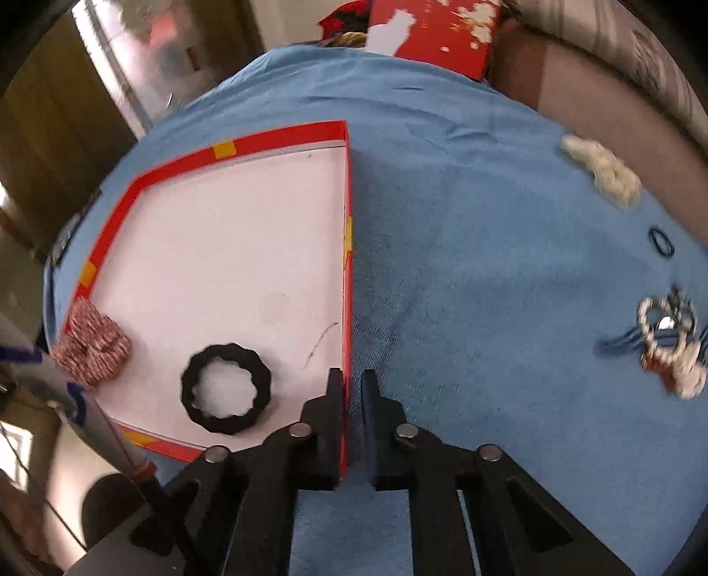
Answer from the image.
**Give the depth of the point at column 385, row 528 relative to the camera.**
4.1 in

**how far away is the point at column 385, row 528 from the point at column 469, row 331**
4.8 in

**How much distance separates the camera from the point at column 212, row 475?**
2.2 in

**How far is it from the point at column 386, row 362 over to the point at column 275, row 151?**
8.5 in

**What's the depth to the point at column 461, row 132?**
9.3 in

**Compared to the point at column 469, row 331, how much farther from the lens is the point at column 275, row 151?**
3.0 in

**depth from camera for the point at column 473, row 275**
6.4 in

